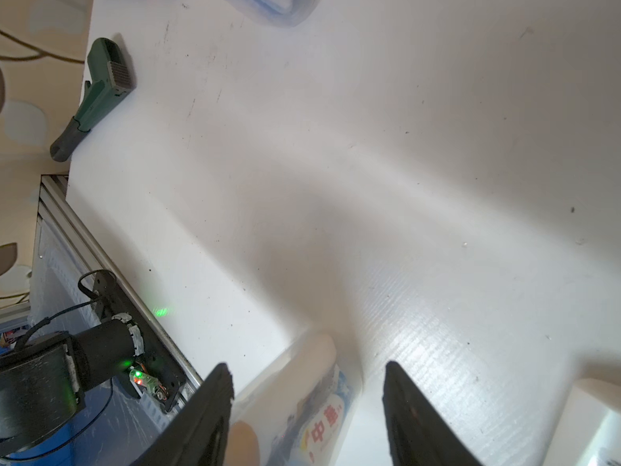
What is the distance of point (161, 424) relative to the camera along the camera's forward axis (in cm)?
34.6

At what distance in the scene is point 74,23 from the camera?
355 millimetres

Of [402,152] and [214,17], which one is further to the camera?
[214,17]

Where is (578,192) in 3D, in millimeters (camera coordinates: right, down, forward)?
(140, -20, 143)

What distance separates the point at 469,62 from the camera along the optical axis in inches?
6.10

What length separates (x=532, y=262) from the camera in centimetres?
15.6

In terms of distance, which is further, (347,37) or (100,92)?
(100,92)

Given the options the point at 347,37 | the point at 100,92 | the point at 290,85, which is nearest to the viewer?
the point at 347,37

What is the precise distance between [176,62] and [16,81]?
292 millimetres

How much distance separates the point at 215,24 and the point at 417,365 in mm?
304

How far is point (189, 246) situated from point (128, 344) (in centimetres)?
16.0

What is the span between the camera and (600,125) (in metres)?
0.136

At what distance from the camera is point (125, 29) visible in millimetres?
278

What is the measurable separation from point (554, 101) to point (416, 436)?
168 mm

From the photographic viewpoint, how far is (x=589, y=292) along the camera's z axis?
0.483ft

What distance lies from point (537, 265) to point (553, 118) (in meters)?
0.075

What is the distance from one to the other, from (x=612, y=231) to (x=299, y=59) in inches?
8.27

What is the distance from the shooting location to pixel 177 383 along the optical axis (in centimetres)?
31.6

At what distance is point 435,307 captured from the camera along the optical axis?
0.182 metres

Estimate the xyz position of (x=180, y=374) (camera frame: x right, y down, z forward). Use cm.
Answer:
(-15.5, 15.6, 31.4)

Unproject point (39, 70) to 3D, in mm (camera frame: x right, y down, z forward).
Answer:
(-383, -213, 357)

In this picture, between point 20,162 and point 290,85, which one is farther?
point 20,162

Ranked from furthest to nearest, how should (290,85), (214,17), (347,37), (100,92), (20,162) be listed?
(20,162), (100,92), (214,17), (290,85), (347,37)
